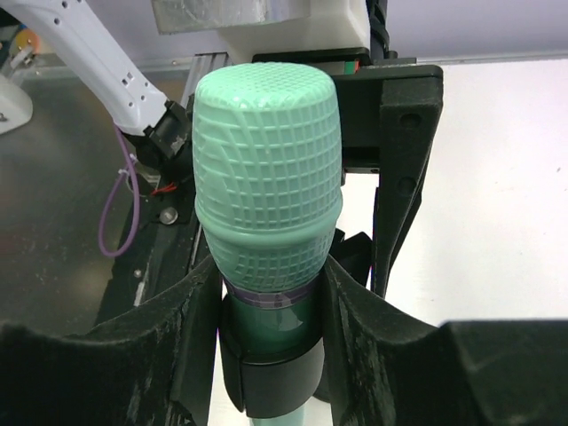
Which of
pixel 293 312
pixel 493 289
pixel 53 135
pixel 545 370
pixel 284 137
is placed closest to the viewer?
pixel 545 370

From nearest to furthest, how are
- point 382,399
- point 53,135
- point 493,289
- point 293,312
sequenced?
point 382,399
point 293,312
point 493,289
point 53,135

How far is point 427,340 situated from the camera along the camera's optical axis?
4.1 centimetres

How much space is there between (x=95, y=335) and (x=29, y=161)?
0.77 m

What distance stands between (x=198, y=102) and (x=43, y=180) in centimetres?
70.7

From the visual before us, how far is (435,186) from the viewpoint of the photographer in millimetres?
519

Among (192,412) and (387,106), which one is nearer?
(192,412)

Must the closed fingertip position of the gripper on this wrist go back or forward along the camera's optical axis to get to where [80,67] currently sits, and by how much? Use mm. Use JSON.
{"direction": "forward", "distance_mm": 234}

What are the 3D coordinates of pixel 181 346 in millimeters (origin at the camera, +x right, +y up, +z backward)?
(-26, -32, -85)

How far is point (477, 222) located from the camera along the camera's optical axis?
485 mm

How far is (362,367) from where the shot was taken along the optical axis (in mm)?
68

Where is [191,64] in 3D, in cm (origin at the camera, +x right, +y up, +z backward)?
(-20.0, 31.6, -72.7)

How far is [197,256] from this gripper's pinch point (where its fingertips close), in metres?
0.41

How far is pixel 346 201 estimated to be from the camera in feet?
1.75

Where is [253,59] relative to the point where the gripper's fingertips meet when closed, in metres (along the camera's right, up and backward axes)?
(-0.008, 0.087, -0.002)

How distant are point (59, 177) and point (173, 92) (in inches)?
10.55

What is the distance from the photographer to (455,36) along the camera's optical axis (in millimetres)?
633

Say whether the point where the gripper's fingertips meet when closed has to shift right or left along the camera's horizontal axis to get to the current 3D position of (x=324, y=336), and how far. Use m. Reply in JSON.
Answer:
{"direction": "right", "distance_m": 0.020}

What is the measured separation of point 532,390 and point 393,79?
0.399 ft

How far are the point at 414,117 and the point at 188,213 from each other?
1.568 ft

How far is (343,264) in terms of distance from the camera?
176mm

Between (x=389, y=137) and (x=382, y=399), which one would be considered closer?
(x=382, y=399)

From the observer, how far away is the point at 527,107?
0.55 m

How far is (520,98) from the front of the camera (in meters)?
0.56

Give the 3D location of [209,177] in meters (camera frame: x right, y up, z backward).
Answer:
(-0.020, 0.010, -0.089)

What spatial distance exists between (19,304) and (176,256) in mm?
258

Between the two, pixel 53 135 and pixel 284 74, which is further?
pixel 53 135
